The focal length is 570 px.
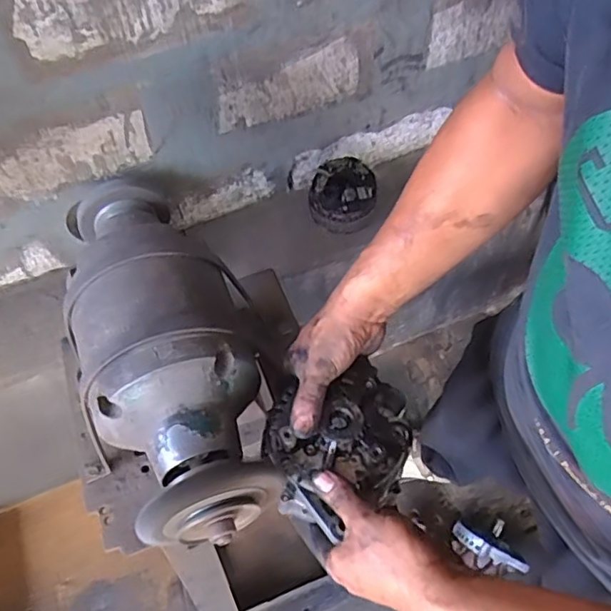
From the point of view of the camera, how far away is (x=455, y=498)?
134.3 centimetres

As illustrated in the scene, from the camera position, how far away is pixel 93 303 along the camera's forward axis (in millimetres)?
532

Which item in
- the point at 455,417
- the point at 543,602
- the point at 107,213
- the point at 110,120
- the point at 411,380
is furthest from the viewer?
the point at 411,380

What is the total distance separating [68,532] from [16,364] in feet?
1.78

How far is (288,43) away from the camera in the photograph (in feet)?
3.10

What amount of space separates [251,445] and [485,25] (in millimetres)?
901

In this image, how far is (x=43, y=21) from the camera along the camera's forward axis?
782mm

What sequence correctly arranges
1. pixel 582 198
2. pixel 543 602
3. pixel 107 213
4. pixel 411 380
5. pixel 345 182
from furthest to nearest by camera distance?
pixel 411 380 > pixel 345 182 > pixel 107 213 > pixel 543 602 > pixel 582 198

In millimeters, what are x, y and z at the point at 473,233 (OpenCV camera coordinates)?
(150, -64, 509)

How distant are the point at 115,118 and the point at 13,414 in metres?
0.62

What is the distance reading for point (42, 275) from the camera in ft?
3.64

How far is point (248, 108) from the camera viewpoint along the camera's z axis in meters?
1.01

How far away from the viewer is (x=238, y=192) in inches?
45.19

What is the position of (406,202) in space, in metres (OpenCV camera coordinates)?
(0.090, -0.092, 0.510)

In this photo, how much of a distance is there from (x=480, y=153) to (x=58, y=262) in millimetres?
893

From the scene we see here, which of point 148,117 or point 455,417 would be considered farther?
point 148,117

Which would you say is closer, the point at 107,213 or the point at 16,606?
the point at 107,213

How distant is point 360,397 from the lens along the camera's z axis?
549mm

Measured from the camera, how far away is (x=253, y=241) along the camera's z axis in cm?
114.3

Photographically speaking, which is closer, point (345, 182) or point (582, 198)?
point (582, 198)

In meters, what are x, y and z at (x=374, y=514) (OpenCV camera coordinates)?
(0.054, 0.164, 0.448)

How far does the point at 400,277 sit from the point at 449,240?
0.05 m

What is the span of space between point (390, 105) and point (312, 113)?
17.1cm
